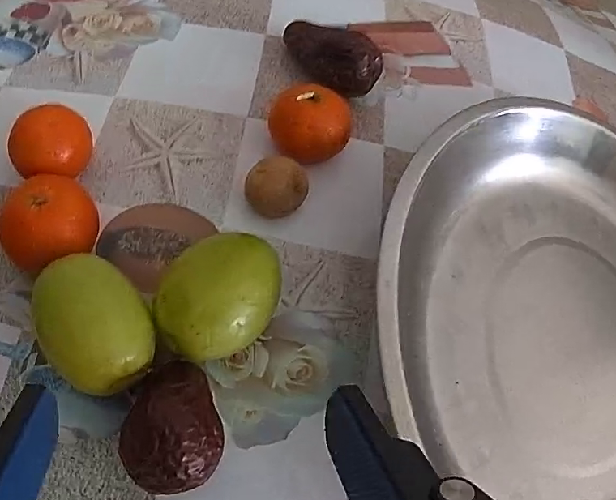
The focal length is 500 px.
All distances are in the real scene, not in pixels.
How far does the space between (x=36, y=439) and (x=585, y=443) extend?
0.215 m

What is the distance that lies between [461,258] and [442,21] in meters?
0.157

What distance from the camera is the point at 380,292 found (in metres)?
0.163

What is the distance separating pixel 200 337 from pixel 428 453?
91mm

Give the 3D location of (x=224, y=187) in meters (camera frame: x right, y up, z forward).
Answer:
(-0.035, 0.027, 0.208)

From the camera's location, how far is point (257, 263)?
0.162 m

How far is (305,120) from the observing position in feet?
0.647

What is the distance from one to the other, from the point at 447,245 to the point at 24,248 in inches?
6.70

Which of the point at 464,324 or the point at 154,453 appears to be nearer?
the point at 154,453

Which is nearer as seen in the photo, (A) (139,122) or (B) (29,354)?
(B) (29,354)

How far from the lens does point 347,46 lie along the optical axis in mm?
217

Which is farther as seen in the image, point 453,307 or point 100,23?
point 100,23

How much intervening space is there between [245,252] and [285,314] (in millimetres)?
36

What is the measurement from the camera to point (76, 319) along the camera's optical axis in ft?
0.455

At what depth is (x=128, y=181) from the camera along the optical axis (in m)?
0.201

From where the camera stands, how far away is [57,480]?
143 mm

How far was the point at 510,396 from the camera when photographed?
0.624 ft

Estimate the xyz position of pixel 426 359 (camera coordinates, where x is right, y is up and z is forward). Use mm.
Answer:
(48, -42, 188)

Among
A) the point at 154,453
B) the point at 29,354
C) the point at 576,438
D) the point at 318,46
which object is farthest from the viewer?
the point at 318,46

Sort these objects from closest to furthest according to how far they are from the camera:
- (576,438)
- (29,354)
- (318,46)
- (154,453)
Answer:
(154,453)
(29,354)
(576,438)
(318,46)

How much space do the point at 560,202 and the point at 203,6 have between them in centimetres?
22.1

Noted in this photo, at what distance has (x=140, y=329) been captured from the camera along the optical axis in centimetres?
14.5

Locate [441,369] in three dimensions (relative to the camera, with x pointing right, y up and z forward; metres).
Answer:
(0.054, -0.046, 0.189)
